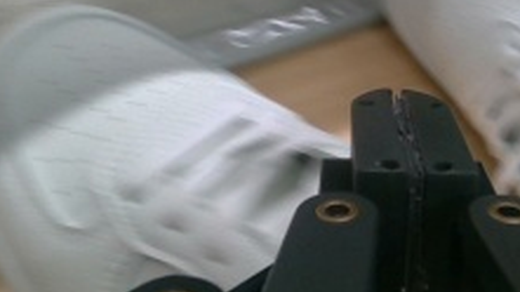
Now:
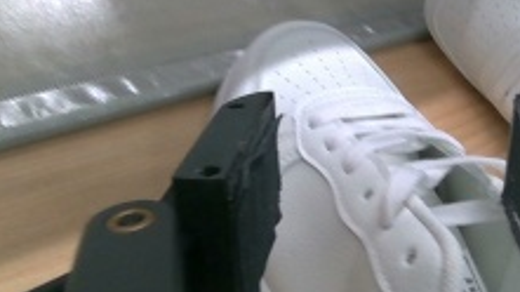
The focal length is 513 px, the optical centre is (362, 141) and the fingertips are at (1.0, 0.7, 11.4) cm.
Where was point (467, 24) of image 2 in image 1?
[430, 12]
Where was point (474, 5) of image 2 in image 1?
out of view
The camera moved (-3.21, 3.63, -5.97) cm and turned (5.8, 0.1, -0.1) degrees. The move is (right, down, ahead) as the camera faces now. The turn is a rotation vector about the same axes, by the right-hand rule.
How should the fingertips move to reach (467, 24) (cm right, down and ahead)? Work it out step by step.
Same point in image 1: (430, 12)
Lens distortion: small
Without the rotation = (430, 12) rotated by (-5.8, -0.1, 0.1) degrees = (428, 66)
Disparity in y = 66 - 24 = 42 px
Pixels from centre = 66 - 141 = -75 px
Depth = (focal length · move down - pixels from centre · move ahead) / disparity = (513 · 3.63 - (-75) · (-5.97)) / 42 = (1862.19 - 447.75) / 42 = 1414.44 / 42 = 33.7 cm
Right of the camera = (x - centre x) · depth / focal length = (467 - 362) · 33.7 / 513 = 6.9 cm
Down from the camera = (y - centre y) · depth / focal length = (24 - 141) · 33.7 / 513 = -7.7 cm
From the fingertips = (right, down, depth) - fingertips = (6.9, -7.7, 33.7) - (1.0, 0.7, 11.4) = (5.9, -8.4, 22.3) cm
Would closing now pinch that exact spot? no
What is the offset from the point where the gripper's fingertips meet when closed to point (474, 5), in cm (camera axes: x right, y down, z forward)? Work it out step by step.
Same point in image 1: out of view, so can't triangulate
Depth by eye ≈ 32.9 cm
Right of the camera = (x - centre x) · depth / focal length = (474 - 362) · 32.9 / 513 = 7.2 cm
Down from the camera = (y - centre y) · depth / focal length = (5 - 141) · 32.9 / 513 = -8.7 cm
From the fingertips = (right, down, depth) - fingertips = (7.2, -8.7, 32.9) - (1.0, 0.7, 11.4) = (6.2, -9.4, 21.5) cm
Would closing now pinch that exact spot? no
